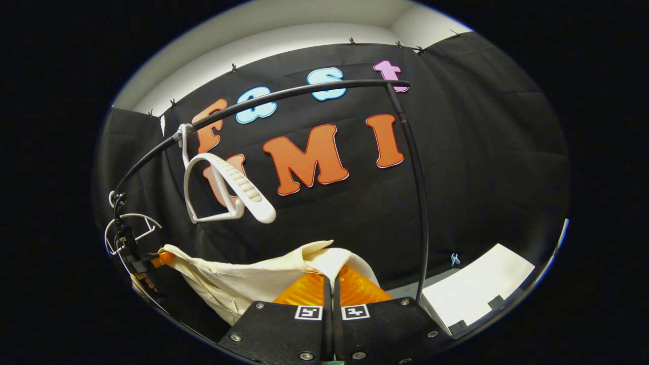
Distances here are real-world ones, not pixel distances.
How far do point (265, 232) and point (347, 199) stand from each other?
522 mm

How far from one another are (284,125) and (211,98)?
0.637 meters

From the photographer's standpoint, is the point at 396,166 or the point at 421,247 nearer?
the point at 421,247

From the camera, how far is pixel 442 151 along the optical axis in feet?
2.557

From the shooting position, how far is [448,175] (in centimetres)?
80.9

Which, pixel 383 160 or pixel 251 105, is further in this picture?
pixel 383 160

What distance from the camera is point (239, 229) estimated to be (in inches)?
34.07

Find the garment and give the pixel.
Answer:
(239, 276)

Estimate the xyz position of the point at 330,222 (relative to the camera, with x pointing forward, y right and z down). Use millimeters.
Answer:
(839, 20, 223)

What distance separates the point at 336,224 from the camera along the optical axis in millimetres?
841

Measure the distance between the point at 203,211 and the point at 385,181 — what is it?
3.846ft

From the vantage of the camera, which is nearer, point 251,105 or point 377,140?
point 251,105

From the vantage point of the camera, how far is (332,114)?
0.736 m

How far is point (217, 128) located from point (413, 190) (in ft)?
3.976

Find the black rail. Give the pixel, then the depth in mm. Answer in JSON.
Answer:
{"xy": [304, 91], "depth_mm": 227}

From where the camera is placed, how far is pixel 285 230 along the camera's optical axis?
33.41 inches

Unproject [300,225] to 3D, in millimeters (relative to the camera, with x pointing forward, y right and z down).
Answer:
(841, -139, 242)

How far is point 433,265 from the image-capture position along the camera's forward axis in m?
0.952

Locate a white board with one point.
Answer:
(476,294)

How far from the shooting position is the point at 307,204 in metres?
0.816

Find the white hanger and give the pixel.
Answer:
[222,189]
